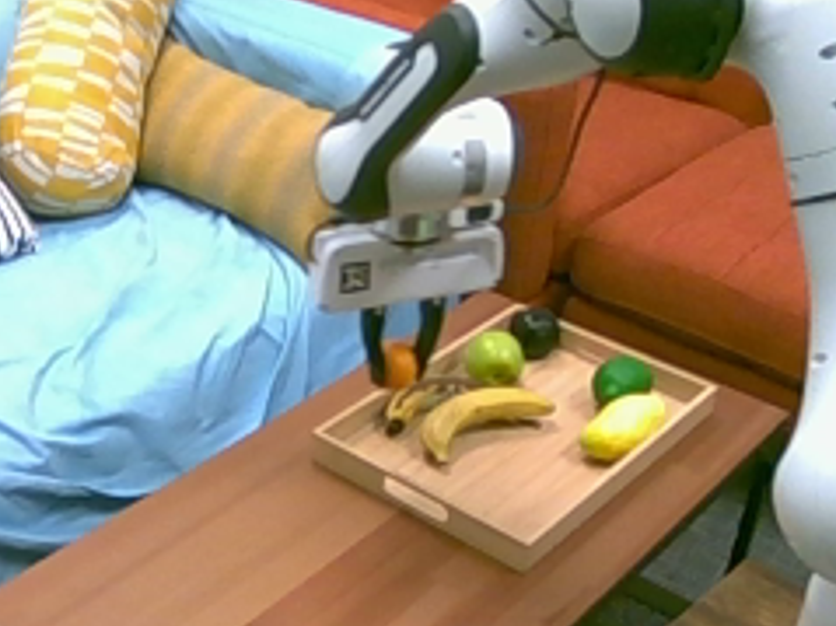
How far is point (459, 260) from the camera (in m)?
1.38
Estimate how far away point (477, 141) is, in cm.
118.7
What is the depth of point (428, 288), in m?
1.38
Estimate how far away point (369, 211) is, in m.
1.18
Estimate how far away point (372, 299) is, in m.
1.36
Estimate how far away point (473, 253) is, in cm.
137.9
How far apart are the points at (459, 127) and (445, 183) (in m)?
0.05
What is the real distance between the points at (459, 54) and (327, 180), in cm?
20.3
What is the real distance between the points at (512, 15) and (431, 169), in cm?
19.5
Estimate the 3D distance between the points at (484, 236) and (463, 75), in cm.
34.5
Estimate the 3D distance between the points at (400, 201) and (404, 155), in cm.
5.9
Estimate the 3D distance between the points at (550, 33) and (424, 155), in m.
0.20
